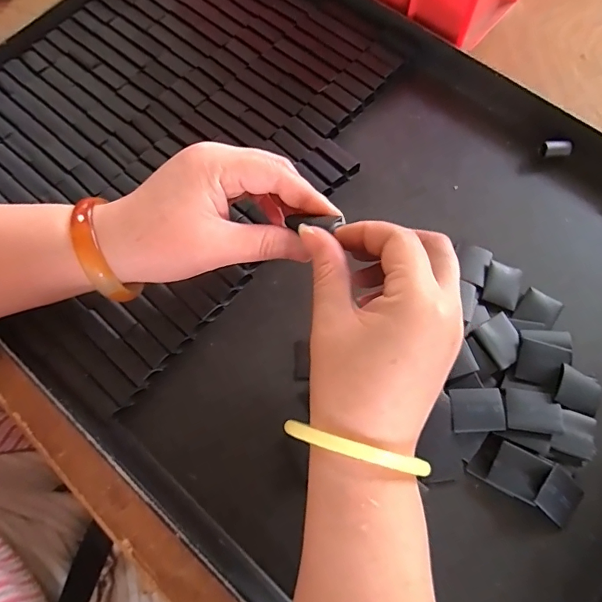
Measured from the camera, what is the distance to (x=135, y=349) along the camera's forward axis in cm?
30.4

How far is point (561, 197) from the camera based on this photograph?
1.144 ft

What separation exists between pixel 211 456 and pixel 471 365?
0.177 m

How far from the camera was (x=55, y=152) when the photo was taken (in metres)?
0.359

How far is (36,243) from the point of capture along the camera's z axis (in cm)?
24.4

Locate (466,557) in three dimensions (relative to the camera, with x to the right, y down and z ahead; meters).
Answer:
(0.097, 0.151, 0.270)

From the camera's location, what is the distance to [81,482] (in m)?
0.307

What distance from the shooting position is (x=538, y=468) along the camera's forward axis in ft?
0.886

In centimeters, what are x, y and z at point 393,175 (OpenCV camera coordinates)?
(7.4, -9.9, 36.4)

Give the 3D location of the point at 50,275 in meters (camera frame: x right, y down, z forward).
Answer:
(-0.138, -0.014, 0.254)

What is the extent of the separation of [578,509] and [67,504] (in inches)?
14.64

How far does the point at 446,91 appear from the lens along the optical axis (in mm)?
381

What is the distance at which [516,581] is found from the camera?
26.3 centimetres

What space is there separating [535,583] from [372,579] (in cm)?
13.8

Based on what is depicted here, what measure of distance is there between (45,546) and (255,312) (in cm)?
23.4

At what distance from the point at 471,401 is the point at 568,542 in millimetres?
96

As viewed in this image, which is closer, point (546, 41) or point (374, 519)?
point (374, 519)

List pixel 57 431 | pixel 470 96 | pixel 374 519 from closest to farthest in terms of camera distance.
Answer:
pixel 374 519
pixel 57 431
pixel 470 96

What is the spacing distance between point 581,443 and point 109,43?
467 mm

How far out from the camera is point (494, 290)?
0.317 m

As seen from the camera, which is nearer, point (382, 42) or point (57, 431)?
point (57, 431)

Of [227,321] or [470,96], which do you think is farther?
[470,96]

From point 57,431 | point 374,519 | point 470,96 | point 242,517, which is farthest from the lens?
point 470,96
